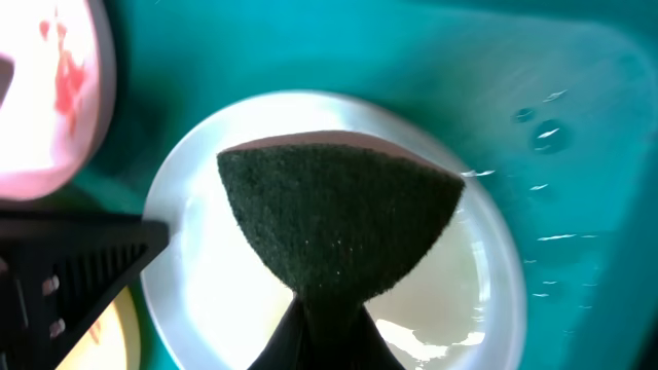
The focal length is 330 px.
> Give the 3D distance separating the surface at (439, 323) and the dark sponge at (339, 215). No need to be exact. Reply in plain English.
The vector from the surface at (439, 323) to the dark sponge at (339, 215) has a length of 121 mm.
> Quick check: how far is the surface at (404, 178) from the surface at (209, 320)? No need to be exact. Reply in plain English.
The distance of the surface at (404, 178) from the surface at (209, 320) is about 178 mm.
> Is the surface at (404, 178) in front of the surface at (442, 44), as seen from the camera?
Yes.
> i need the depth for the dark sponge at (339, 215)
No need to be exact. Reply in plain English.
The dark sponge at (339, 215) has a depth from the camera of 71 mm.
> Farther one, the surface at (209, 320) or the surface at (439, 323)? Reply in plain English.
Out of the surface at (209, 320) and the surface at (439, 323), the one further from the camera is the surface at (209, 320).
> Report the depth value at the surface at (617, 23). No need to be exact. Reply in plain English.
The surface at (617, 23) sits 119 mm from the camera.
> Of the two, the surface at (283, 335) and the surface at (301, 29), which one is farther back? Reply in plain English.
Between the surface at (283, 335) and the surface at (301, 29), the more distant from the lens is the surface at (301, 29).
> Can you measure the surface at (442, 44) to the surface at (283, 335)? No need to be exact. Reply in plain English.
In the real scene, the surface at (442, 44) and the surface at (283, 335) are separated by 128 mm, point to point.
